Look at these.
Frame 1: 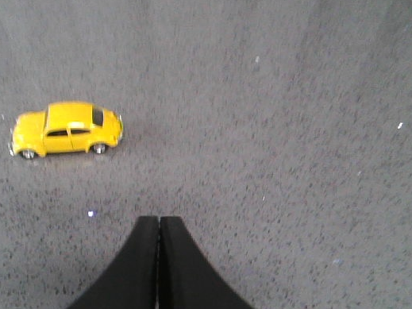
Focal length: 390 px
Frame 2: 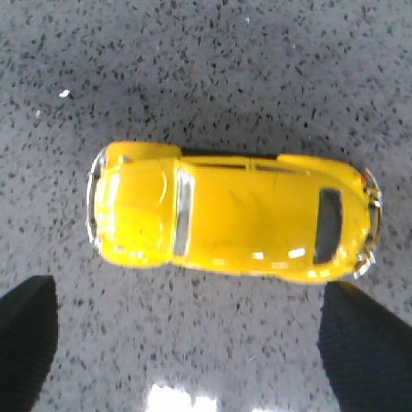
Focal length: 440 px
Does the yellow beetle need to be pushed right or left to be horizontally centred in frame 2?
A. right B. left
B
